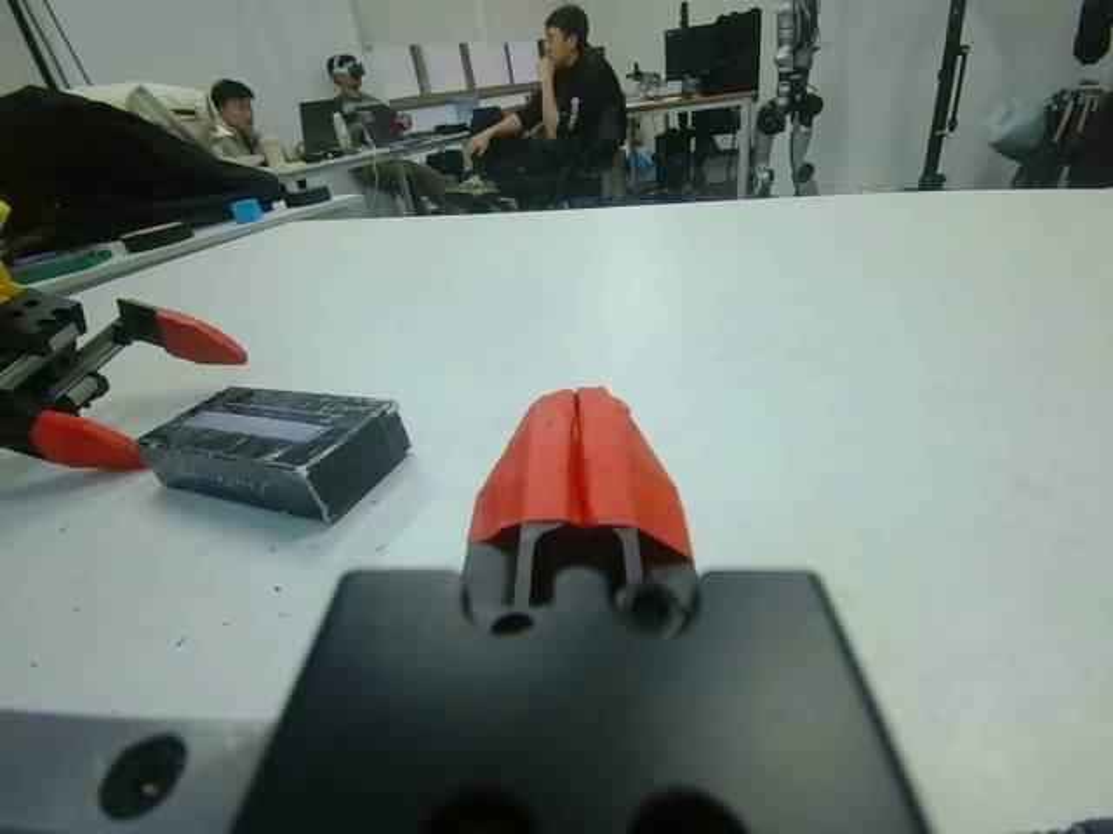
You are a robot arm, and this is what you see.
**Question:** How long would the box at (291, 452) be if I held it up to a ruler?
A) 10 inches
B) 5 inches
**Answer:** B)

**Question:** What's the range from the camera to the box at (291, 452)?
A) 4 inches
B) 8 inches
**Answer:** B)

